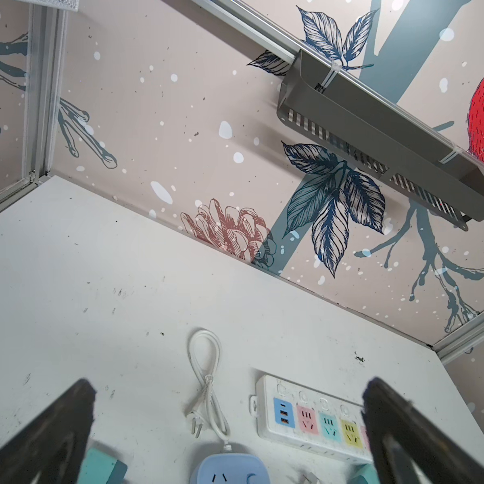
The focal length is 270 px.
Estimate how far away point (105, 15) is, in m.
0.481
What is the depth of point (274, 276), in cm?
75.1
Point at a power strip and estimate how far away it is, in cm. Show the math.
Location: (310, 420)
Opposite edges: (305, 450), (322, 393)
Size in pixels = sqrt((322 - 305)^2 + (450 - 393)^2) = 59 px
Actual size ≈ 8.9 cm
Distance from the camera = focal length * actual size / size in pixels = 270 * 8.9 / 59 = 40.7 cm
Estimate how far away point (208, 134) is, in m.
0.581
